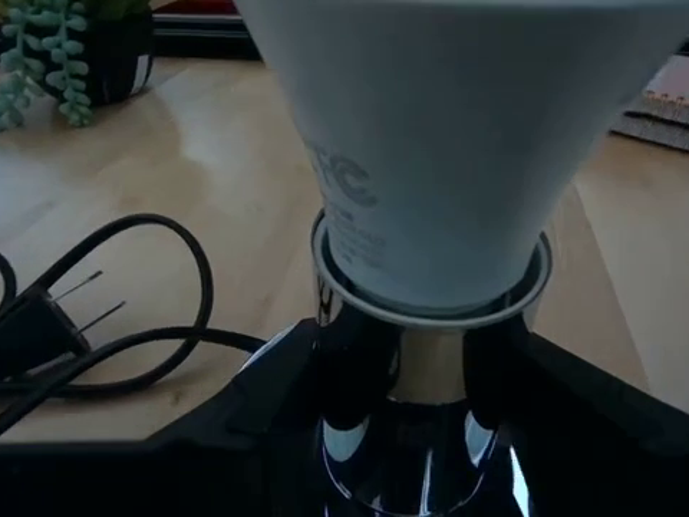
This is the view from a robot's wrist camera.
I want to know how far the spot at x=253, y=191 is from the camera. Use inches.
9.4 inches
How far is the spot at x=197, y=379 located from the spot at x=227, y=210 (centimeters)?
9.8 centimeters
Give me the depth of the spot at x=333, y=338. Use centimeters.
8.4 centimeters
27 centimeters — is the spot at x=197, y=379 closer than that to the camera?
yep
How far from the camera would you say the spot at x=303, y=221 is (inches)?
8.5 inches
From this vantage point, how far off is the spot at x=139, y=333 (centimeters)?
15.2 centimeters
